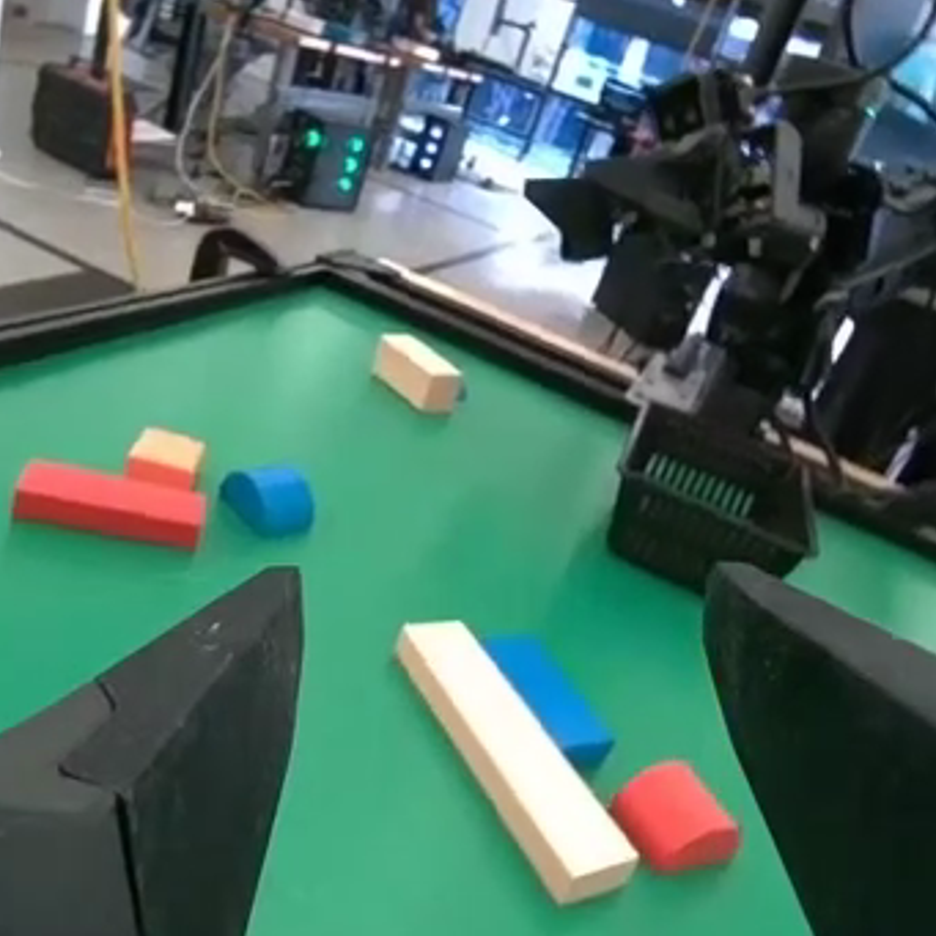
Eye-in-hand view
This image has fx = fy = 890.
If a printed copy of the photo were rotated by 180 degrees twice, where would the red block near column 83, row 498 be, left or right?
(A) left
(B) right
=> A
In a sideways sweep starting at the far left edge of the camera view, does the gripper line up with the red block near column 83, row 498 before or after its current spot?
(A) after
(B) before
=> B
